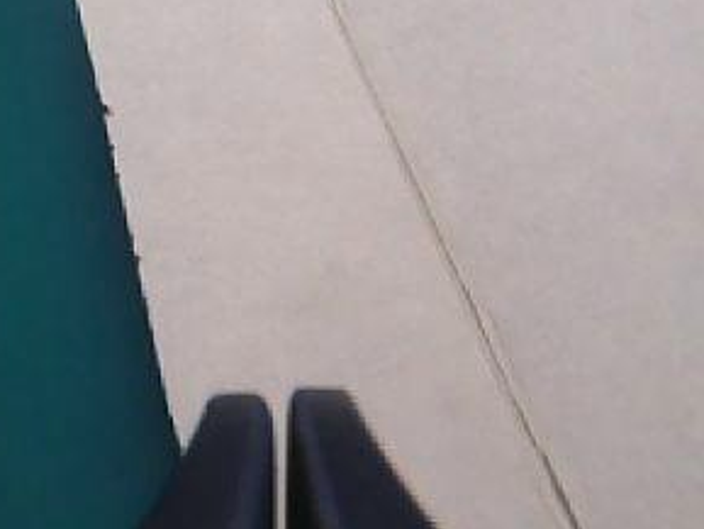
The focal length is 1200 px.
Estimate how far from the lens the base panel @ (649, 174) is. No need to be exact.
Somewhere near 16 in.
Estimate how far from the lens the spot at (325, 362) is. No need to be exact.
Somewhere near 15 in.
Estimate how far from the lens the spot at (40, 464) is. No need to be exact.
Somewhere near 15 in.
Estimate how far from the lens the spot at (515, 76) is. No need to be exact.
Somewhere near 17 in.
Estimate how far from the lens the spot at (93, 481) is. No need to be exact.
Somewhere near 15 in.
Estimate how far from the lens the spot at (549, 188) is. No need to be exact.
Somewhere near 16 in.
